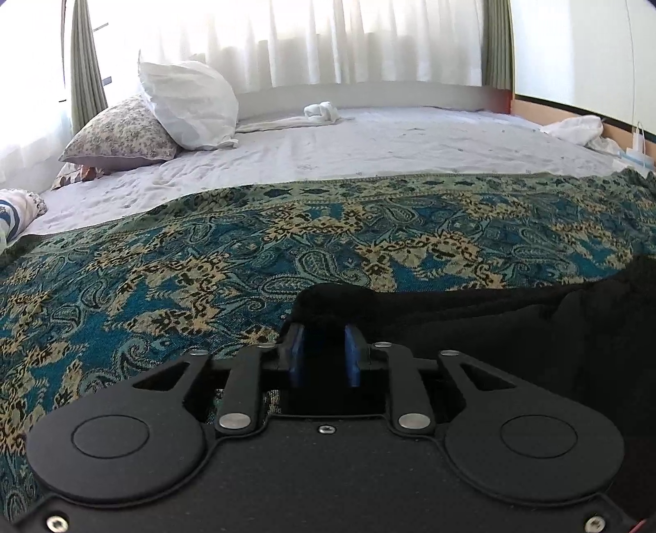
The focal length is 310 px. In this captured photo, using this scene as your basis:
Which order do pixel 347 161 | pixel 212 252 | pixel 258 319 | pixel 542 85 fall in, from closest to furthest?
pixel 258 319 < pixel 212 252 < pixel 347 161 < pixel 542 85

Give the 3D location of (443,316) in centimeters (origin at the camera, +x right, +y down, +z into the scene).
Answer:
(7.0, 3.4, 17.1)

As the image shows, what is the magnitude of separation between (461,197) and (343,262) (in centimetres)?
21.6

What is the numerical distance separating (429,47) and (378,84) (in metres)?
0.367

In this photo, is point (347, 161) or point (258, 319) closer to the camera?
point (258, 319)

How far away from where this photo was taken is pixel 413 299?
0.186m

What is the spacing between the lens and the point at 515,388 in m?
0.064

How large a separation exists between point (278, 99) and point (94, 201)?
1.052 metres

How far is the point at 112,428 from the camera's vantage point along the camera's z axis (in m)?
0.048

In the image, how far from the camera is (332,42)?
3.926ft

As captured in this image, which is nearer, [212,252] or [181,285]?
[181,285]

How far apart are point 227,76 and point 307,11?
50.6 centimetres

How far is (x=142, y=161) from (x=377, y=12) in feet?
4.204

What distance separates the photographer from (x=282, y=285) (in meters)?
0.239

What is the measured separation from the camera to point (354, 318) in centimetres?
16.4

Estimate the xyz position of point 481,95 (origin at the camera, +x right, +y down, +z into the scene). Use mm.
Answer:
(863, -906, 1371)

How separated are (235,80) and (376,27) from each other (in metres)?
0.747

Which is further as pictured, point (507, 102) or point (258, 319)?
point (507, 102)

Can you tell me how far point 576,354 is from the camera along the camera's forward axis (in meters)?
0.131

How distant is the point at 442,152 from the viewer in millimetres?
578

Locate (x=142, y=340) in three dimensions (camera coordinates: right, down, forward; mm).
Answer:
(-134, 60, 189)

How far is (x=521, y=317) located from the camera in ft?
0.511

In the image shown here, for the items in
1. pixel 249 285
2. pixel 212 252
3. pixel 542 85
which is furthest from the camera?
pixel 542 85
